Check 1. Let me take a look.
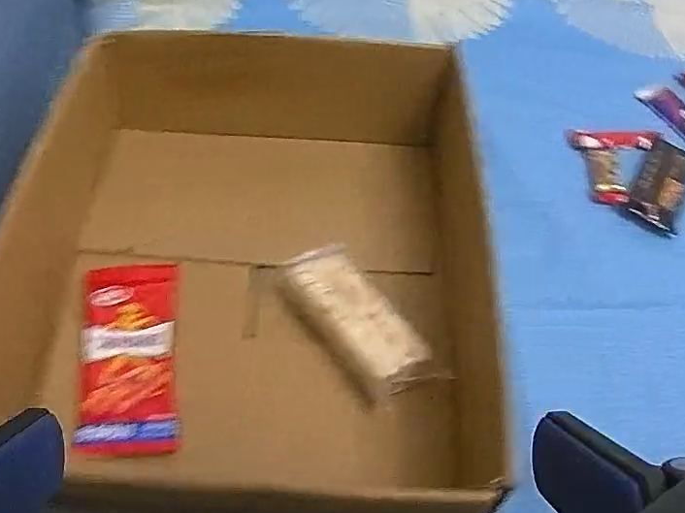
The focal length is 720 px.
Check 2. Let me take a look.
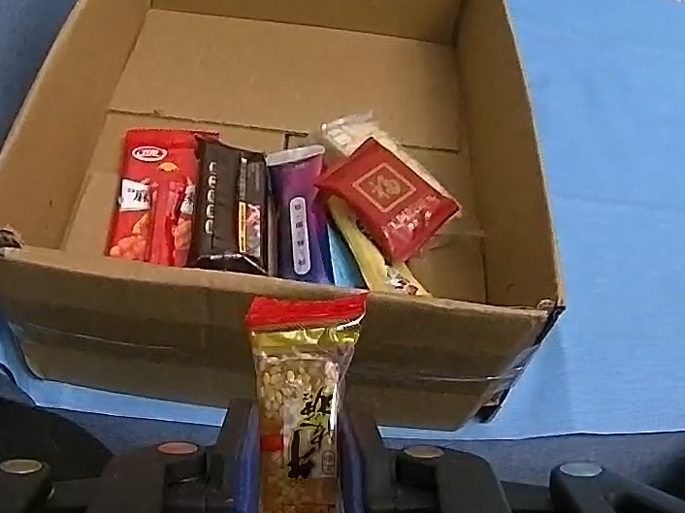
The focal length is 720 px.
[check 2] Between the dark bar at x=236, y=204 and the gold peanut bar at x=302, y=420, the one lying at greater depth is the dark bar.
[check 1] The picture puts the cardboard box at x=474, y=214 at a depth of 42.9 centimetres.
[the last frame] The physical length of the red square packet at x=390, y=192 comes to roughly 7.5 centimetres.
